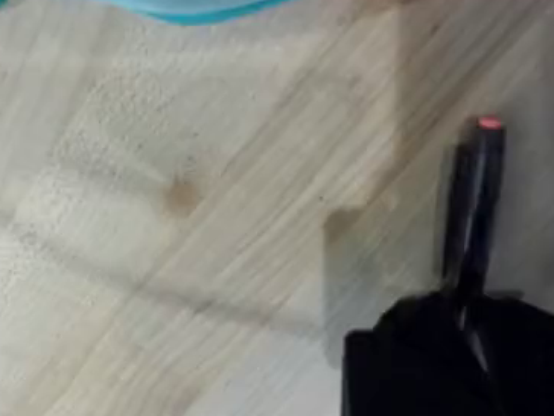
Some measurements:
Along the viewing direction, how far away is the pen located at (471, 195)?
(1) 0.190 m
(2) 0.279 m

1

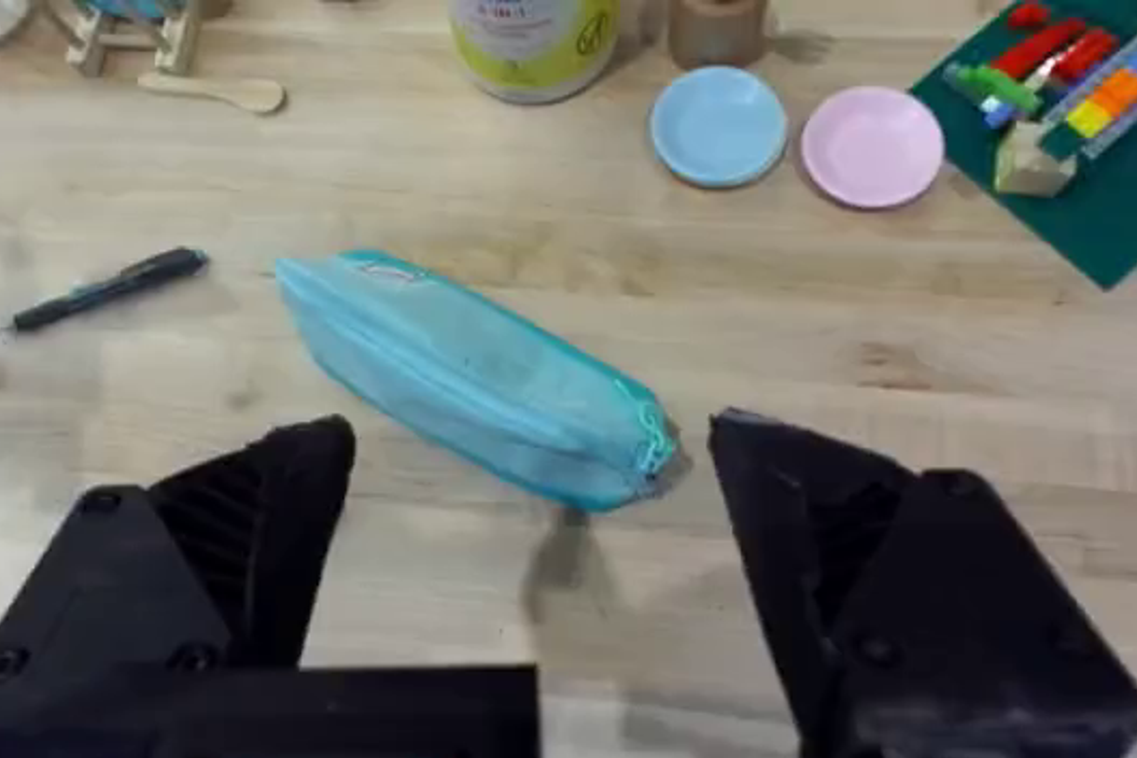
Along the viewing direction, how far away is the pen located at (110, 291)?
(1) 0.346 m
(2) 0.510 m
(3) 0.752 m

2

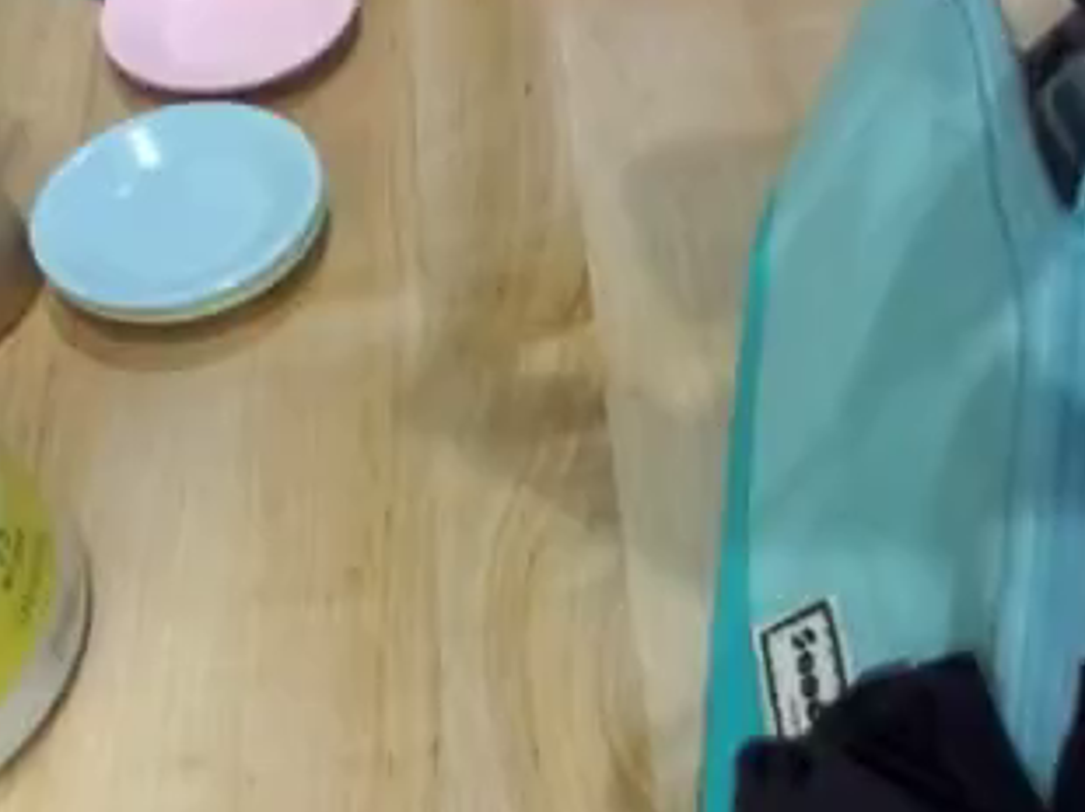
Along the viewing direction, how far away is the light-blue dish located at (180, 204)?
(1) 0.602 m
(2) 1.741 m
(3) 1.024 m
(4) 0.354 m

4

